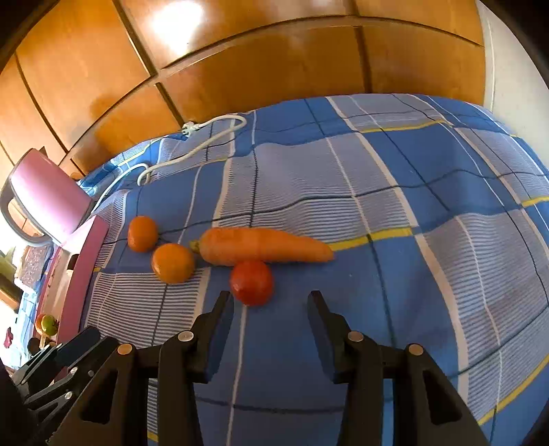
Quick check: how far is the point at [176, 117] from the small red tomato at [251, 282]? Around 40.7 centimetres, point to point.
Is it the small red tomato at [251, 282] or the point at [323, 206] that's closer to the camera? Closer: the small red tomato at [251, 282]
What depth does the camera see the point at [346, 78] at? About 29.5 centimetres.
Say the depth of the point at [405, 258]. 12.2 centimetres from the camera.
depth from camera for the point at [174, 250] That's 15.6 centimetres.
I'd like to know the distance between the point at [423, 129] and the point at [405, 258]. ~20.4 centimetres
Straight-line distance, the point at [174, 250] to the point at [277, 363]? I'd say 11.3 centimetres.
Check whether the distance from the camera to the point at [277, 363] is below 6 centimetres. No
